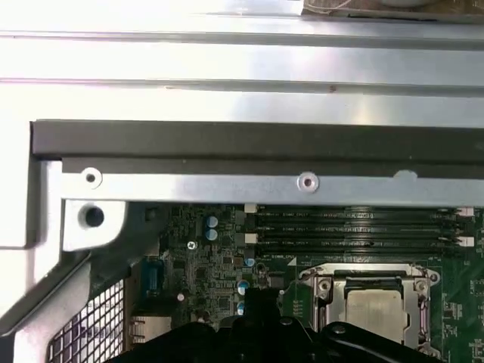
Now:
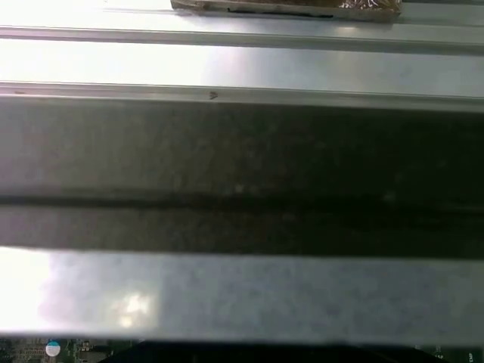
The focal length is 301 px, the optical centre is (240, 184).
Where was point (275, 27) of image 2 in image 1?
[387, 31]
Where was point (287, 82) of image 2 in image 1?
[397, 78]
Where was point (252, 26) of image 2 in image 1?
[368, 29]
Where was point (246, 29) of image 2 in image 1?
[363, 33]
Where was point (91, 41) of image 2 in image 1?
[231, 43]
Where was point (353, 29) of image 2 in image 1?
[454, 31]
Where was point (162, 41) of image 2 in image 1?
[291, 43]
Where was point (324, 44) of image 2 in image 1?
[428, 45]
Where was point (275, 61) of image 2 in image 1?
[387, 61]
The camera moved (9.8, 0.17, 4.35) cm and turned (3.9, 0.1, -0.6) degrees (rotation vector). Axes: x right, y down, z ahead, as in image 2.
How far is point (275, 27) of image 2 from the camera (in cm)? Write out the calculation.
Same point in image 1: (387, 31)
Lens distortion: small
Corrected for the turn = (387, 31) rotated by (-3.9, -0.1, 0.6) degrees = (383, 58)
Disparity in x = 383 − 275 = 108 px
Pixels from centre = 383 − 240 = 143 px
Depth = (focal length × move right − pixels from centre × move ahead) ÷ disparity = (301 × 9.8 − 143 × 4.35) ÷ 108 = (2949.8 − 622.05) ÷ 108 = 2327.75 ÷ 108 = 21.6 cm
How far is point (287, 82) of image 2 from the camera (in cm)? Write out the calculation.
Same point in image 1: (397, 78)
Lens distortion: small
Corrected for the turn = (397, 78) rotated by (-3.9, -0.1, 0.6) degrees = (394, 102)
Disparity in x = 394 − 287 = 107 px
Pixels from centre = 394 − 240 = 154 px
Depth = (focal length × move right − pixels from centre × move ahead) ÷ disparity = (301 × 9.8 − 154 × 4.35) ÷ 107 = (2949.8 − 669.9) ÷ 107 = 2279.9 ÷ 107 = 21.3 cm
